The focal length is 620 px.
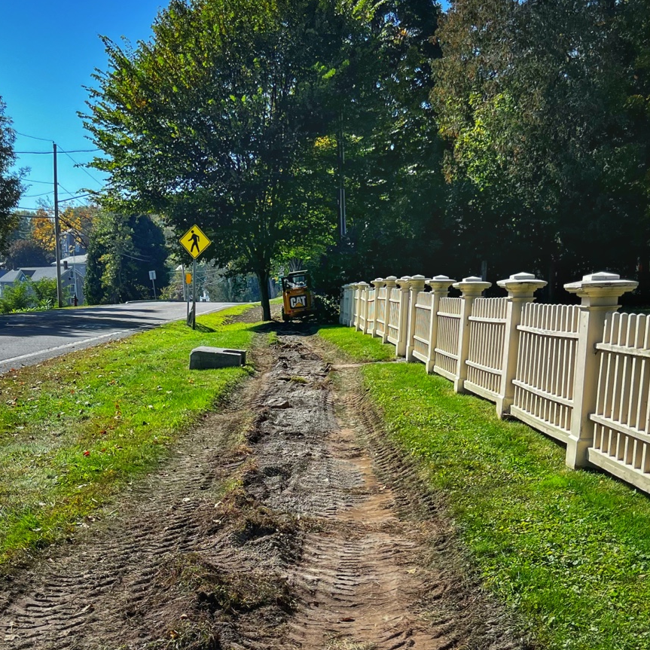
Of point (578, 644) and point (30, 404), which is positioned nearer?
point (578, 644)

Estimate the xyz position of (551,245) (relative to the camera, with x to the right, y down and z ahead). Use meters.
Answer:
(11.28, -3.93, 30.45)

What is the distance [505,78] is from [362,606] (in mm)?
24526

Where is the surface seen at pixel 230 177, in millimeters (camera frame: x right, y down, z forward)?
(-3966, -6185, 25965)

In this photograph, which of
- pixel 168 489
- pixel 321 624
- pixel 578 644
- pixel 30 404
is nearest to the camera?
pixel 578 644

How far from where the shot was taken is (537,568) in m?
3.69

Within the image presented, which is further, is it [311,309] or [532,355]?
[311,309]

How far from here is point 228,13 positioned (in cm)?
2518

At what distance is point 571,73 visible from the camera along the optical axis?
73.2 ft

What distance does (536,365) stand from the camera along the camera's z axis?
21.2 feet

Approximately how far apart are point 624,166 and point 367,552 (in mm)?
22590

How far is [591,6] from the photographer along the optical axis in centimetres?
2227

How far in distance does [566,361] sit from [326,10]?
2409 centimetres

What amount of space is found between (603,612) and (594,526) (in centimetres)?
104

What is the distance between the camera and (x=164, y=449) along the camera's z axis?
6.73m

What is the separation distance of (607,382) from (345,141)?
2576cm

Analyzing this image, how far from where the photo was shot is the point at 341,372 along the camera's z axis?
40.6 feet

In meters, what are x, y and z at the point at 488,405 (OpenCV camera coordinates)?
(2.10, 1.04, 7.94)

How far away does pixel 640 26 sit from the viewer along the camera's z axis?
2276 centimetres

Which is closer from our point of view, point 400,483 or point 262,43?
point 400,483

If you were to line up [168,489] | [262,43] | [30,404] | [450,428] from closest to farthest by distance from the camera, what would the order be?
[168,489]
[450,428]
[30,404]
[262,43]

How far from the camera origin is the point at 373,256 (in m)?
31.0

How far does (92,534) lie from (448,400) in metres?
5.12
